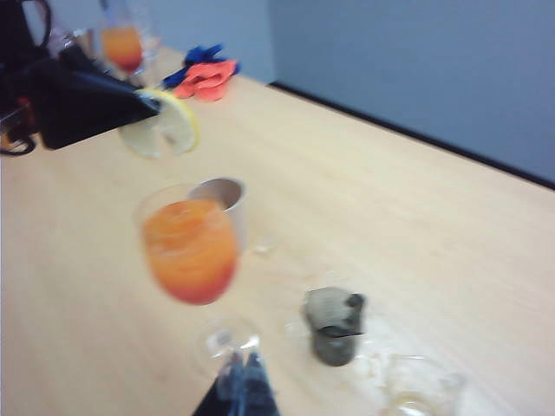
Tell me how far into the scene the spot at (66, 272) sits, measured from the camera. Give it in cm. 53.9
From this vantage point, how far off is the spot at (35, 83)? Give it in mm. 261
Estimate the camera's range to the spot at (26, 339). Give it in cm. 46.2
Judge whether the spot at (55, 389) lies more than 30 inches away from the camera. Nope
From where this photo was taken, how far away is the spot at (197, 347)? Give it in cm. 43.4
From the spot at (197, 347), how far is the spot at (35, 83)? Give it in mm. 301
